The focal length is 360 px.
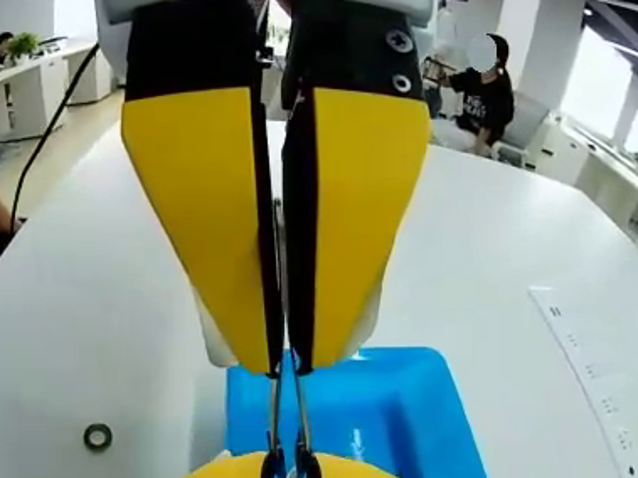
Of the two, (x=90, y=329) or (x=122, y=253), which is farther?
(x=122, y=253)

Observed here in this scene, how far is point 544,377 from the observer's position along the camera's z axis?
255 millimetres

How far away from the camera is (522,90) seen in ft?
10.80

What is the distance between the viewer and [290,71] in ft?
0.20

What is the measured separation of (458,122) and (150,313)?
7.297ft

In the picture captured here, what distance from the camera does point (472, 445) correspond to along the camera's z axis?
0.14m

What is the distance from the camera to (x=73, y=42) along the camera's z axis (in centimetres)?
307.1

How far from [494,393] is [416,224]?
22.8cm

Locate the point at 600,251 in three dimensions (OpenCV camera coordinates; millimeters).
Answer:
(532, -2, 520)

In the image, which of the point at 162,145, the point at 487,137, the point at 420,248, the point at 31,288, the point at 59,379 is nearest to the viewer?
the point at 162,145

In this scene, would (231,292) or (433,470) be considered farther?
(433,470)

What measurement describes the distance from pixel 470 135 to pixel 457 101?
342 mm

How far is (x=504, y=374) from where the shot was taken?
25.2 cm

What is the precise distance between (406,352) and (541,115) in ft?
7.51

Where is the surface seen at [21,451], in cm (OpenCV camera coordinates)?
(-17.9, 11.9, 12.7)

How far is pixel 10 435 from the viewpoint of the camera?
132mm

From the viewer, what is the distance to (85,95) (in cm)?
311.5

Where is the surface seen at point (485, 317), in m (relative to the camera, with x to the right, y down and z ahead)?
(0.159, 0.069, 0.306)

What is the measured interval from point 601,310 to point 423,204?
0.963 ft

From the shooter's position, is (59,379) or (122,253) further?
(122,253)

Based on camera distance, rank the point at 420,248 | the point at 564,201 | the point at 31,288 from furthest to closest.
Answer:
the point at 564,201
the point at 420,248
the point at 31,288

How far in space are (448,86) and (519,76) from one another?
208.4cm

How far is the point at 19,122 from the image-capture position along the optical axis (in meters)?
2.27
